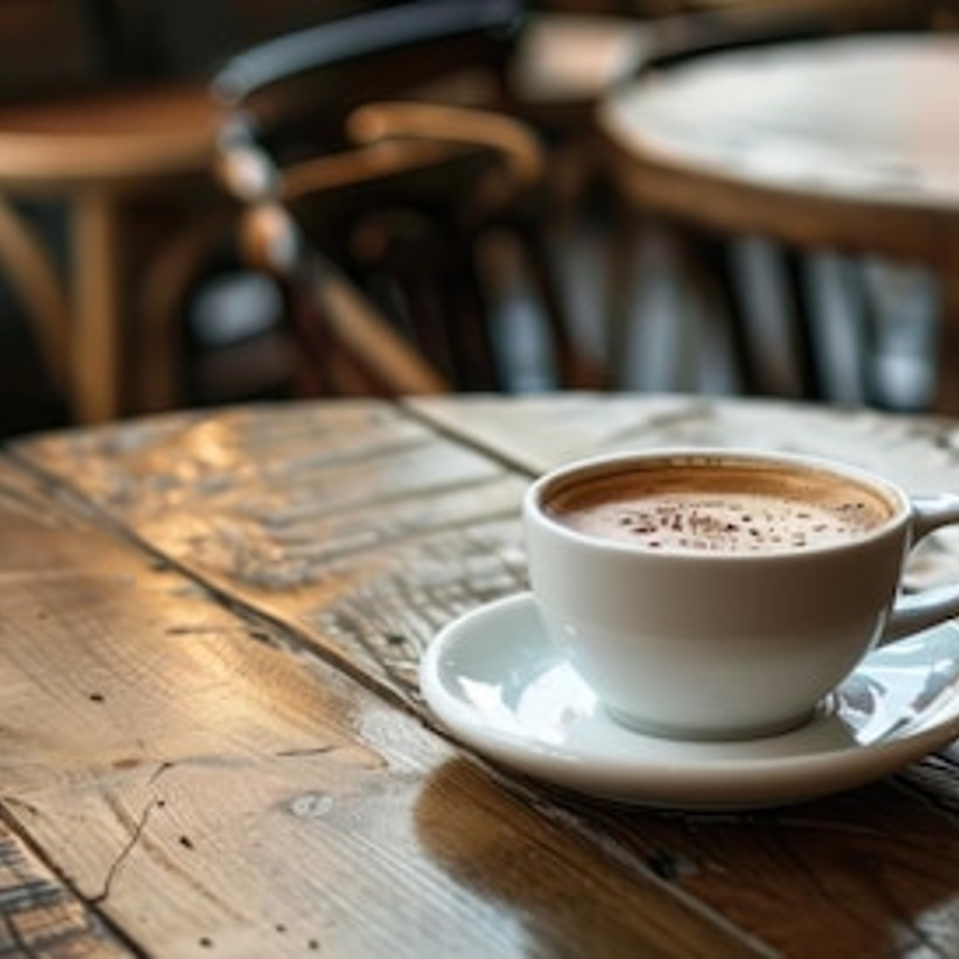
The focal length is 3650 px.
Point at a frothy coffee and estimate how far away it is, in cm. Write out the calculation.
Pixel: (719, 509)
Edges: (547, 505), (890, 512)
Size in the image = √((890 − 547)² + (512 − 505)²) = 343 px
Physical size ≈ 9.0 cm
Depth = focal length × physical size / size in the image = 3650 × 9.0 / 343 = 95.8 cm
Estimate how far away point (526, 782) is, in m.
0.939
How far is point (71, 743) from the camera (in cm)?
96.7
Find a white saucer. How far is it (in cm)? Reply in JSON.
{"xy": [628, 764], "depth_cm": 90.0}
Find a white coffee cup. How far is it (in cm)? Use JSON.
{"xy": [736, 582], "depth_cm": 89.2}
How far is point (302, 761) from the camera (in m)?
0.955
